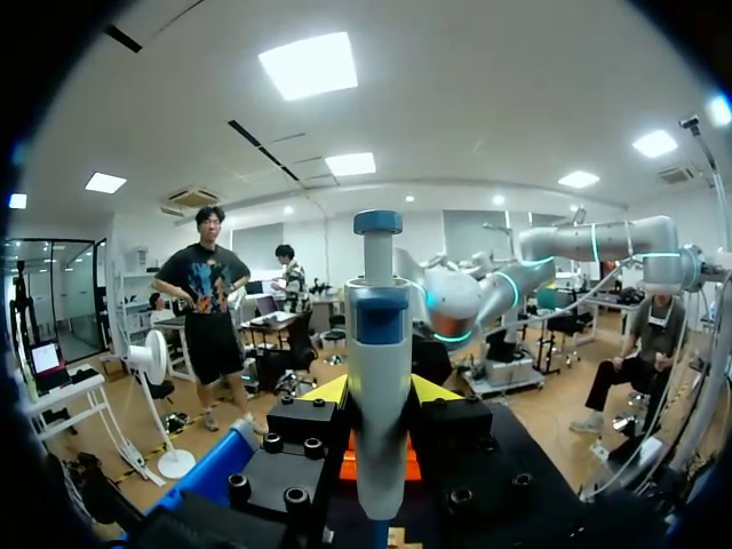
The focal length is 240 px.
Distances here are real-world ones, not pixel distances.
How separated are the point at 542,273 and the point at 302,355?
7.095 feet

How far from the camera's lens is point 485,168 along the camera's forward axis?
3.023m

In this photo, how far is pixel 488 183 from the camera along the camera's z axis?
350.8 centimetres

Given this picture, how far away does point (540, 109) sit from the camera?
1.379 m

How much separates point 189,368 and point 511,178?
5418 mm

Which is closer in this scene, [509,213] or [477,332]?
[477,332]

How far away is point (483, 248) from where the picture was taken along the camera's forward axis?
5149 millimetres

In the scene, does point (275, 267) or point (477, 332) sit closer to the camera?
point (477, 332)

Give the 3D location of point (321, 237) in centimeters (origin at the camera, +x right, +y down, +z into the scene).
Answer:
(-124.9, -110.5, 532.6)

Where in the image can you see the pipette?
[378,379]

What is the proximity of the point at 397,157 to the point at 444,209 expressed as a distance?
2667 mm

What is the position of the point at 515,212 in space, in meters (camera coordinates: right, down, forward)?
(3.372, -1.812, 5.066)

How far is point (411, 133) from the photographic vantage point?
2.189 m

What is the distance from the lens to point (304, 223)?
5346mm

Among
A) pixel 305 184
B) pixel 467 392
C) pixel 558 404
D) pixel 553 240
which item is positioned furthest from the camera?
pixel 305 184

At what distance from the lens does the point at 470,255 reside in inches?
203.85

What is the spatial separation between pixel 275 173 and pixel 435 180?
2.436 m

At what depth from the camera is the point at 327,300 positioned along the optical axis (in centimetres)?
421.0
